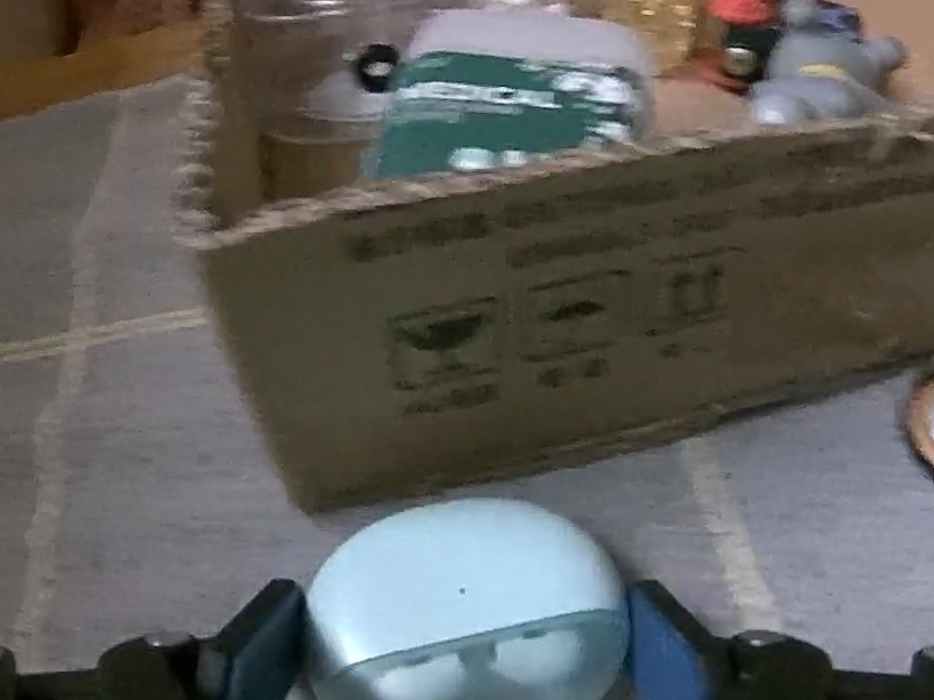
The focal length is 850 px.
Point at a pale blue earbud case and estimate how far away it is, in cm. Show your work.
Position in the image: (467, 625)
Edges: (306, 631), (630, 631)
Span in pixels = 630 - 306 = 324 px
Real span: about 5.4 cm
Depth = focal length * real span / span in pixels = 850 * 5.4 / 324 = 14.2 cm
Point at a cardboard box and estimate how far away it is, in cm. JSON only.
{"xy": [706, 271], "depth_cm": 15.5}
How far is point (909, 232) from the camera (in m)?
0.160
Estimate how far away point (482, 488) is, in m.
0.186
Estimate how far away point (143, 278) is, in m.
0.239
